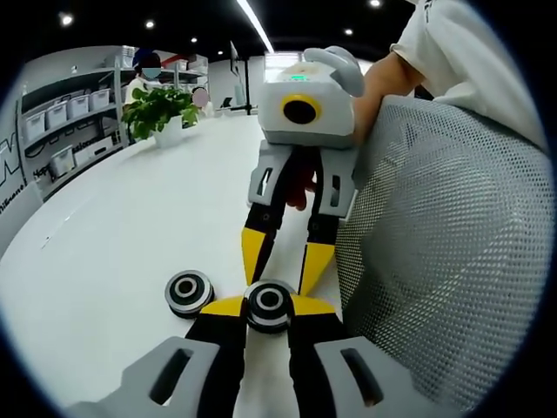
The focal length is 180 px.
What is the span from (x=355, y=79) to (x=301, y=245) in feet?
0.557

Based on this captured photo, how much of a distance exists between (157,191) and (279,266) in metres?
0.297

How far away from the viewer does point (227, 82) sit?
4478 millimetres

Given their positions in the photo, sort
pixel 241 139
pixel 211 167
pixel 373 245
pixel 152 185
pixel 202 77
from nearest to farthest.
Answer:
pixel 373 245 < pixel 152 185 < pixel 211 167 < pixel 241 139 < pixel 202 77

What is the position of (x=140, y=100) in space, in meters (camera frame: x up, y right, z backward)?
(0.486, -0.587, -0.529)

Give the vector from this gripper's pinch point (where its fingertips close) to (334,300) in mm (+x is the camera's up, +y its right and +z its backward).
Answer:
(-19, 48, -26)

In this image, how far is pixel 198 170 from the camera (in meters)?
0.395

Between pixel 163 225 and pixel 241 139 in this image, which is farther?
pixel 241 139

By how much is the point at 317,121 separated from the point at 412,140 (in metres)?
0.124

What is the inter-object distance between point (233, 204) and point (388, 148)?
22.7 cm

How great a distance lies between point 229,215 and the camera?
0.810 feet

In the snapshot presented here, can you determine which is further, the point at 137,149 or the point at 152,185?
the point at 137,149

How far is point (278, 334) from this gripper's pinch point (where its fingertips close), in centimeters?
3.5

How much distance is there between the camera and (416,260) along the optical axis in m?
0.110

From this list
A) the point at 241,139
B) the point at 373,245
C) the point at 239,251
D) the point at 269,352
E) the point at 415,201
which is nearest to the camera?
the point at 269,352

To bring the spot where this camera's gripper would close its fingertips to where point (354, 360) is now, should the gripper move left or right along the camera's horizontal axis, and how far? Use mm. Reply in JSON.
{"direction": "right", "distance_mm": 26}

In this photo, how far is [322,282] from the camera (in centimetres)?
15.8

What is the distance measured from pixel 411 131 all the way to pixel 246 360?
0.878ft

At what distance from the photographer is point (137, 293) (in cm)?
13.5

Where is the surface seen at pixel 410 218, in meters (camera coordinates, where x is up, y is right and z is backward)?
(-0.006, 0.120, -0.131)

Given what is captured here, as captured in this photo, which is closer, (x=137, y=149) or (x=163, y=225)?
(x=163, y=225)

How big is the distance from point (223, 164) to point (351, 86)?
366 millimetres

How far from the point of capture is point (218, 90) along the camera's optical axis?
4602 mm

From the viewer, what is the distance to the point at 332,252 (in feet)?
0.426

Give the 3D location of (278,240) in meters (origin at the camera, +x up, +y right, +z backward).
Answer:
(-0.033, 0.003, -0.206)

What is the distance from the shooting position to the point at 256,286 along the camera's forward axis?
137mm

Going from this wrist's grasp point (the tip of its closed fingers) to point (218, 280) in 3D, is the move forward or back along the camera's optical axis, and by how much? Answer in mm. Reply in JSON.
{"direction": "forward", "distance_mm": 44}
